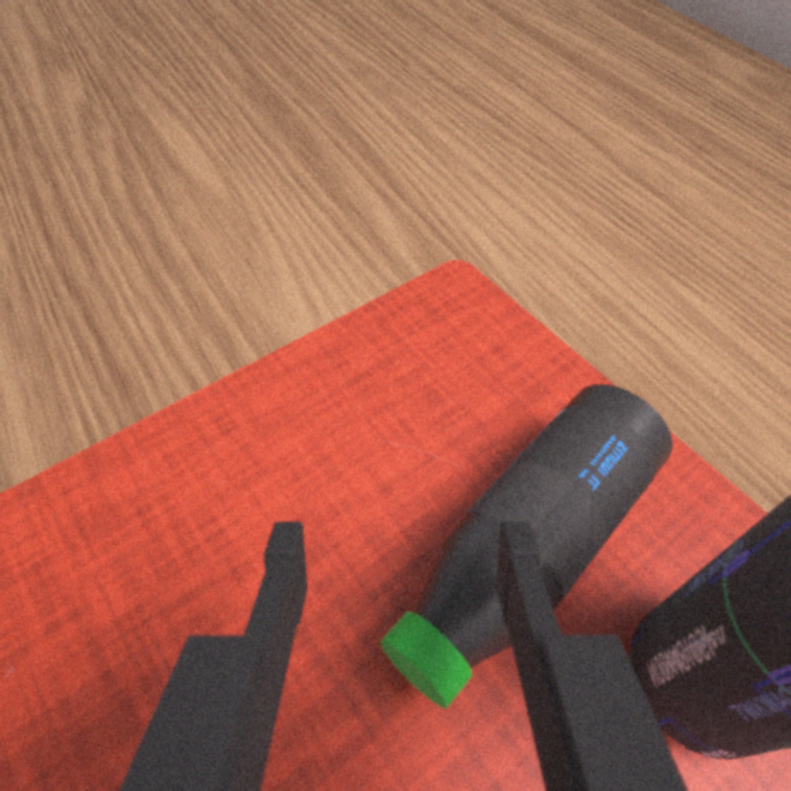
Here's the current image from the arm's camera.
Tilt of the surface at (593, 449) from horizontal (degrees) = 1
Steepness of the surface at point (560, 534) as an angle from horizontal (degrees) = 26
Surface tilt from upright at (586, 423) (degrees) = 68
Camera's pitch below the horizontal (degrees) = 54
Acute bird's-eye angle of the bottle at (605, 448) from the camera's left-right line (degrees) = 47
